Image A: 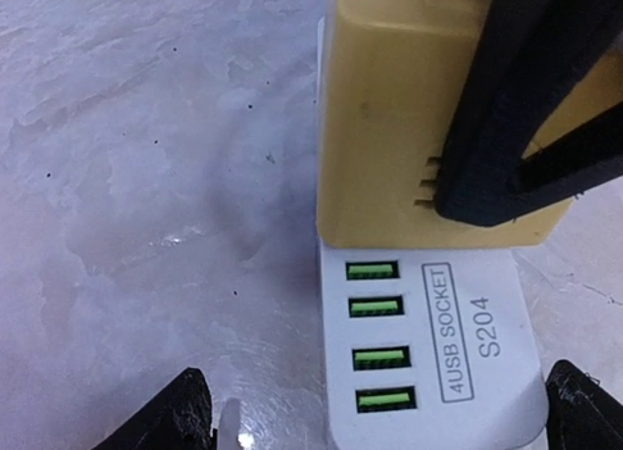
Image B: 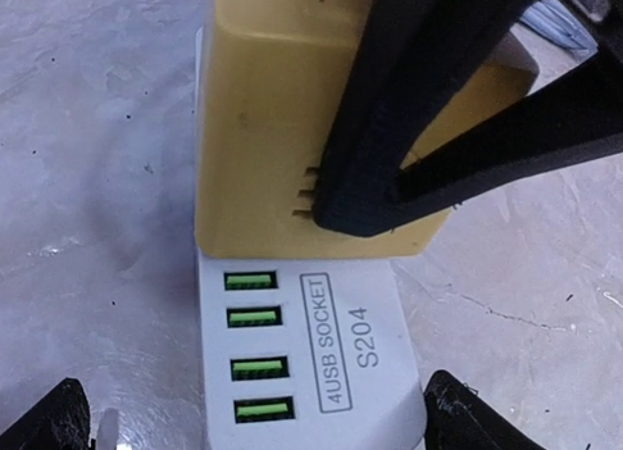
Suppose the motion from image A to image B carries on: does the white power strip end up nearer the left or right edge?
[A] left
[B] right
A
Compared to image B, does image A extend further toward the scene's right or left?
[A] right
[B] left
B
